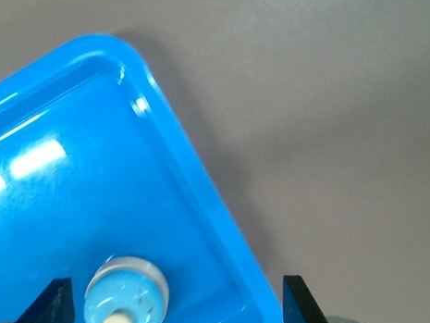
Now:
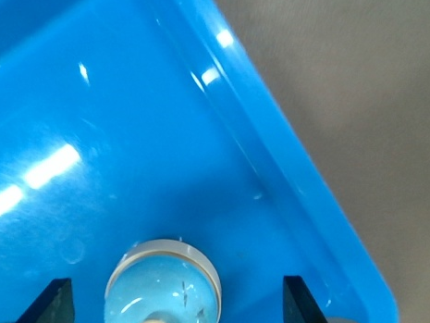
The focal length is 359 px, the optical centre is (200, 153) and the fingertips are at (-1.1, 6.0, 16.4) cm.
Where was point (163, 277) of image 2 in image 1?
[126, 285]
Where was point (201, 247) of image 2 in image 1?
[156, 262]
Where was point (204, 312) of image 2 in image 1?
[153, 310]
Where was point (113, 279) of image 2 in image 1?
[91, 284]
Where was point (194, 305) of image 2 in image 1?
[146, 305]
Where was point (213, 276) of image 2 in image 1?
[162, 284]
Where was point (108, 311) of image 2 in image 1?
[87, 306]
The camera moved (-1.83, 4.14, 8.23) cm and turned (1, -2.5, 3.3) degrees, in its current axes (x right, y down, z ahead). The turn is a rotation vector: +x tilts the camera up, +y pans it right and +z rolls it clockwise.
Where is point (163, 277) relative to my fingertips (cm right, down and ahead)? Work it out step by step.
Same point in image 1: (126, 285)
Lens distortion: small, but there's too little parallax to triangulate reliably
Depth by eye ~ 17.7 cm
Right of the camera = (x - centre x) * depth / focal length = (163 - 200) * 17.7 / 359 = -1.8 cm
Down from the camera = (y - centre y) * depth / focal length = (277 - 153) * 17.7 / 359 = 6.1 cm
From the fingertips = (right, down, depth) - fingertips = (-1.8, 6.1, 17.7) - (-1.1, 6.0, 16.4) = (-0.7, 0.1, 1.3) cm
Between the fingers? maybe
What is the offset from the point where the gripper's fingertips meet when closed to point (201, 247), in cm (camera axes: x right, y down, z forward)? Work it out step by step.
Same point in image 1: (156, 262)
Lens distortion: small
With the camera's turn undone = (156, 262) rotated by (-1, 2.5, -3.3) degrees = (178, 270)
Shift in x = 178 - 201 = -23 px
Pixels from centre = 178 - 200 = -22 px
Depth = (focal length * move right - pixels from centre * move ahead) / shift = (359 * (-1.83) - (-22) * 8.23) / (-23) = (-656.97 - (-181.06)) / (-23) = -475.91 / (-23) = 20.7 cm
Right of the camera = (x - centre x) * depth / focal length = (201 - 200) * 20.7 / 359 = 0.1 cm
Down from the camera = (y - centre y) * depth / focal length = (247 - 153) * 20.7 / 359 = 5.4 cm
From the fingertips = (right, down, depth) - fingertips = (0.1, 5.4, 20.7) - (-1.1, 6.0, 16.4) = (1.2, -0.6, 4.3) cm
Between the fingers? no
